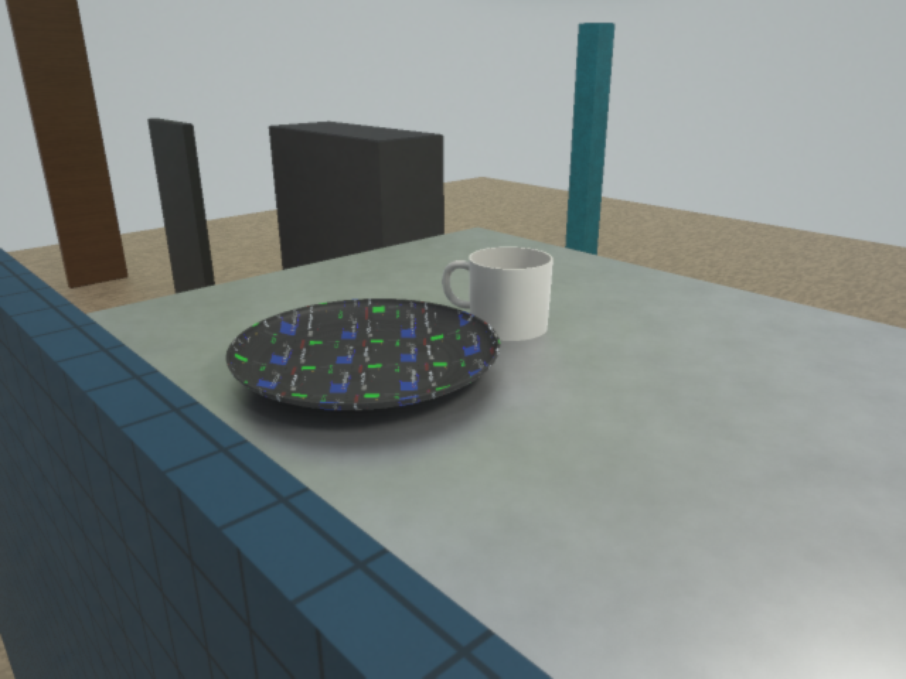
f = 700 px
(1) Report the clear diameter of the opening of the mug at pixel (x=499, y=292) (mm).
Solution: 92
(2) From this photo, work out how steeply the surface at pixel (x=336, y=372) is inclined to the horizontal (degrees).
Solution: 0
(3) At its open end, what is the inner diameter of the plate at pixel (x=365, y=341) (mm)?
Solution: 272
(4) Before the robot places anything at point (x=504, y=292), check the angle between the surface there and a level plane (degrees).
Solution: 89
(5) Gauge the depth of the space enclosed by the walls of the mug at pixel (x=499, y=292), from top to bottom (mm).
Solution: 78
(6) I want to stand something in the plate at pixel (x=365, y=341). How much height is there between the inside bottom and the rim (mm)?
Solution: 24
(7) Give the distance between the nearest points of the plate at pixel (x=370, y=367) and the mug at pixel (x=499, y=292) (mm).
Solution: 6
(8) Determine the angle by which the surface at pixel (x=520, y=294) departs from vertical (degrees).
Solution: 1
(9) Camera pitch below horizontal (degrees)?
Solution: 22
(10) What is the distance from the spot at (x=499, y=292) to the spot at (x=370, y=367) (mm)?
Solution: 167
